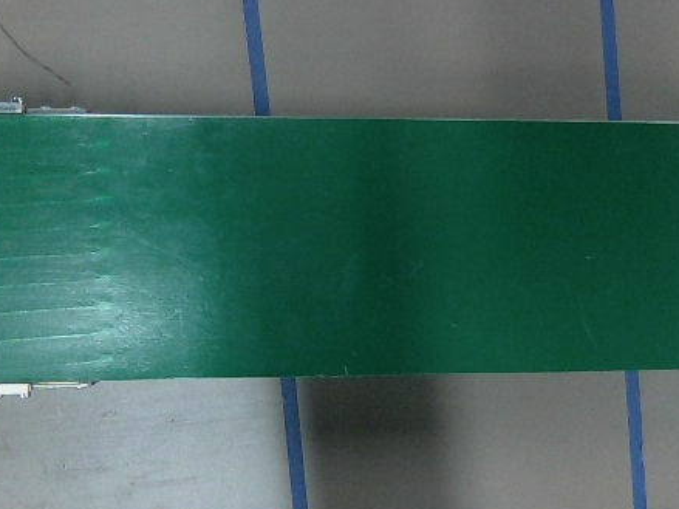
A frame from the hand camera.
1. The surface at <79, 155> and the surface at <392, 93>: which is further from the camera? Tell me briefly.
That's the surface at <392, 93>.
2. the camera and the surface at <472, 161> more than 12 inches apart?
yes
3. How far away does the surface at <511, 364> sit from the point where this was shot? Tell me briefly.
16.8 inches or so.
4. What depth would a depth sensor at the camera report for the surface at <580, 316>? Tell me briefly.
The surface at <580, 316> sits about 17.0 inches away.
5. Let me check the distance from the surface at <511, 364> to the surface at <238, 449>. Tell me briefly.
About 7.7 inches.
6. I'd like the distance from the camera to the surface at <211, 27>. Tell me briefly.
Approximately 18.9 inches.
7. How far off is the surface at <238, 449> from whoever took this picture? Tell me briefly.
19.2 inches from the camera.
